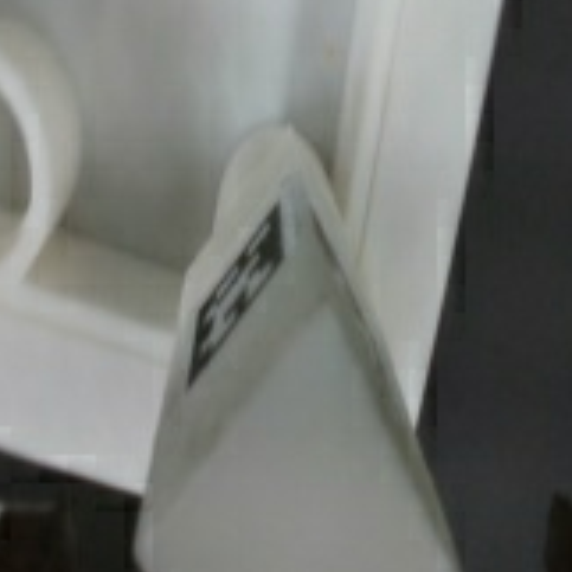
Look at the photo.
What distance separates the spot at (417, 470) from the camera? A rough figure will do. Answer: The spot at (417, 470) sits about 3 inches away.
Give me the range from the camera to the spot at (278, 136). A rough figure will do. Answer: 6 inches.
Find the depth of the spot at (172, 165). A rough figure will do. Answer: It's about 6 inches away.
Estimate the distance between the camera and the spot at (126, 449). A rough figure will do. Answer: I'd say 5 inches.
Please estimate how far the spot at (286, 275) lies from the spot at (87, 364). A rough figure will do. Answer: That's roughly 3 inches.
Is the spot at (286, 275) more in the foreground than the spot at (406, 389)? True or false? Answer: True
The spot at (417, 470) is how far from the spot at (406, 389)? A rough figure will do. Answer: Somewhere around 3 inches.
